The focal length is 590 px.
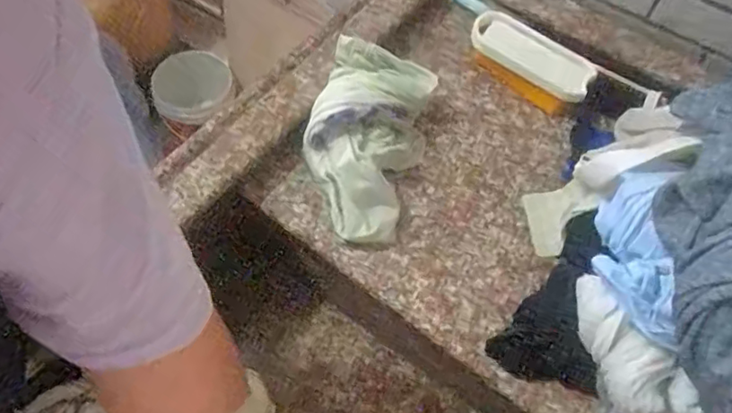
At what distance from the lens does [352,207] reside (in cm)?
54.1

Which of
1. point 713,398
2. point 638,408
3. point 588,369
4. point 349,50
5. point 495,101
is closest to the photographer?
point 713,398

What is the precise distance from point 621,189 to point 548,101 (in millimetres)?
202

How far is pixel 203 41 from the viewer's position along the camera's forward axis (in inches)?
60.76

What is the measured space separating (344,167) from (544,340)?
23.9cm

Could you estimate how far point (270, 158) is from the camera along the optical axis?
22.50 inches

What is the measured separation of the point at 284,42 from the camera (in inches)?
54.28

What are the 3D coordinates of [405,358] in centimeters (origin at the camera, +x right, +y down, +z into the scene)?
(4.2, 16.5, 64.1)

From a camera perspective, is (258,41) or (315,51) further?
(258,41)

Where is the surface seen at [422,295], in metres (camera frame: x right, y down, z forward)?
(0.052, 0.083, 0.551)

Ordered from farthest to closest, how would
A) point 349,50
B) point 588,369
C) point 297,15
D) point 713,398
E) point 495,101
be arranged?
point 297,15 > point 495,101 > point 349,50 > point 588,369 > point 713,398

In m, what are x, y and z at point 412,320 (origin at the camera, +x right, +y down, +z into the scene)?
(0.042, 0.104, 0.543)

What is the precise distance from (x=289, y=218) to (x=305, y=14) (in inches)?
33.03

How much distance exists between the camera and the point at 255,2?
135.9 centimetres

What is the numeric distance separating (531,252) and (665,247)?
0.172 m

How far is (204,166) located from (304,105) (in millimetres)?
116

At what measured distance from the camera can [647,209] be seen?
0.466 metres

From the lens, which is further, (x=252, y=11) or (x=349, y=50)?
(x=252, y=11)

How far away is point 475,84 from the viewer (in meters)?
0.681

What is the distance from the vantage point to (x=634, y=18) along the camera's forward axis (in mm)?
678

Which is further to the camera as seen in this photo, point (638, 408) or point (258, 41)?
point (258, 41)

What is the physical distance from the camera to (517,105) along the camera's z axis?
672 mm

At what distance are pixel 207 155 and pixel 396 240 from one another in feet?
0.643
